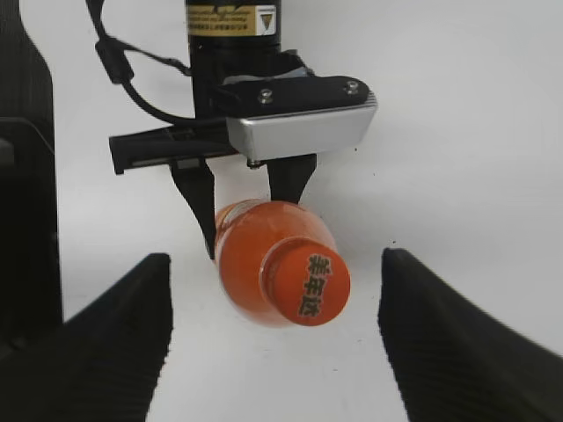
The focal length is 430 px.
Question: Tell the distance of the fingers tips to the bottle at <284, 274>. Measure in m. Return JSON.
Answer: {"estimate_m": 0.029}

